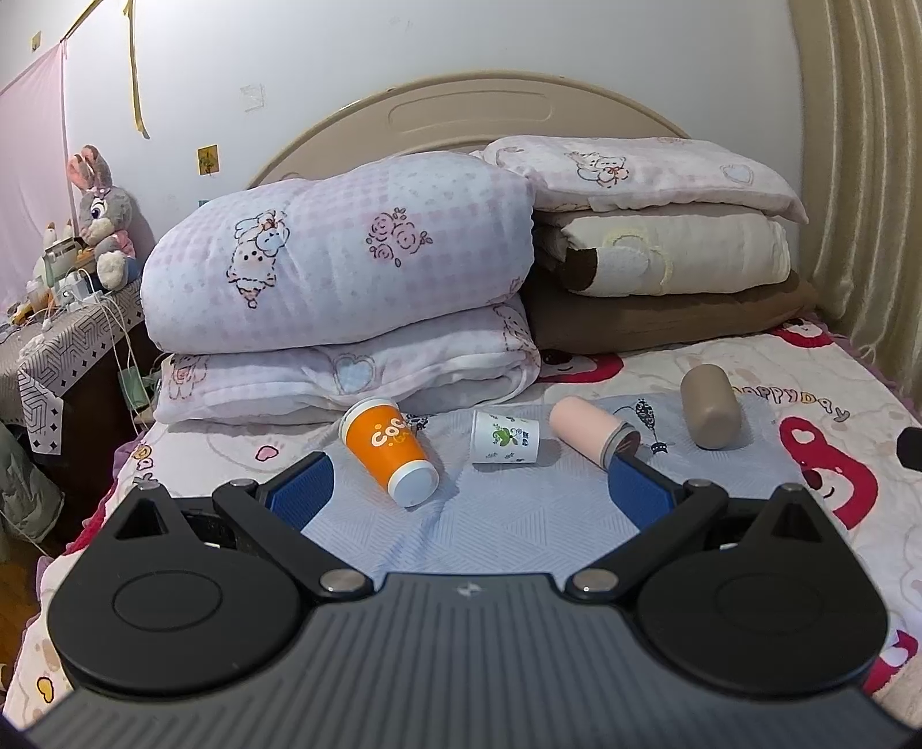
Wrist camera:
the orange cup at (376, 432) real width (millimeters)	70
the patterned bedsheet at (817, 383) distance to camera (millimeters)	588
